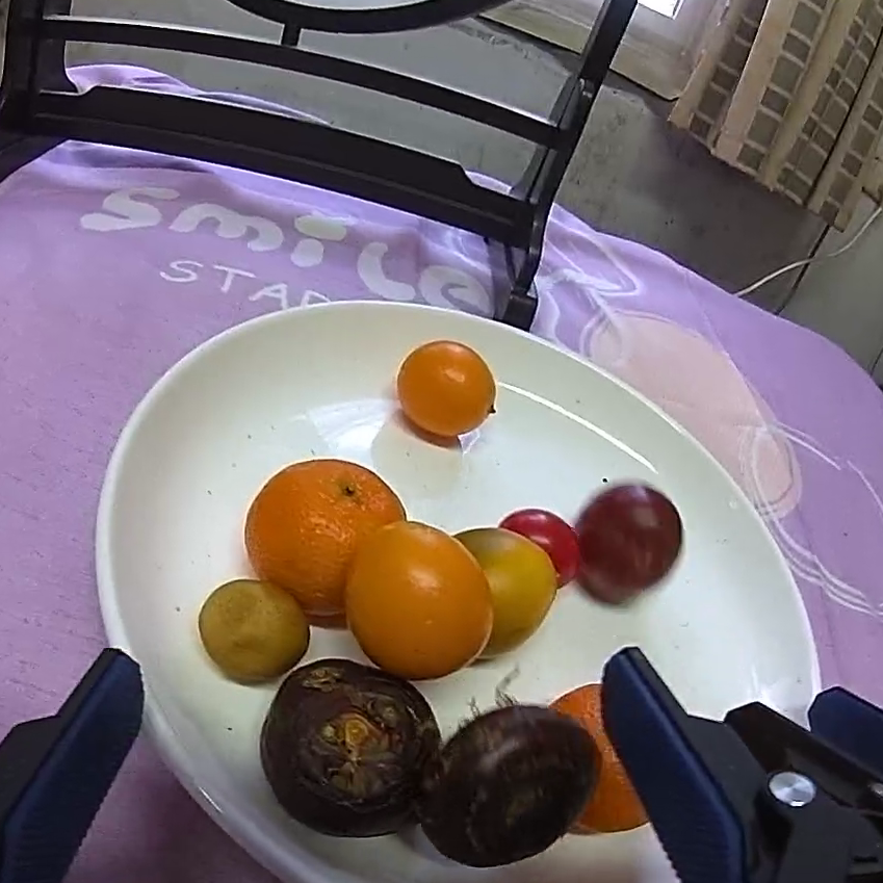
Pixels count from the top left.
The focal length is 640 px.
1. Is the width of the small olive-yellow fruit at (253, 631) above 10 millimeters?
Yep.
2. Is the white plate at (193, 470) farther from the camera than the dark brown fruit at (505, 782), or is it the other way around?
The white plate.
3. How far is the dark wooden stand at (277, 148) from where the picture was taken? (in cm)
35.4 centimeters.
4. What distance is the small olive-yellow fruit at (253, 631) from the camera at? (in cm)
15.2 centimeters.
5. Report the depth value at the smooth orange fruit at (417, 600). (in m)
0.145 meters.
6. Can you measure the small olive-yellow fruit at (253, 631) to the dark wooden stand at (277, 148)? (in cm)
32.0 centimeters.
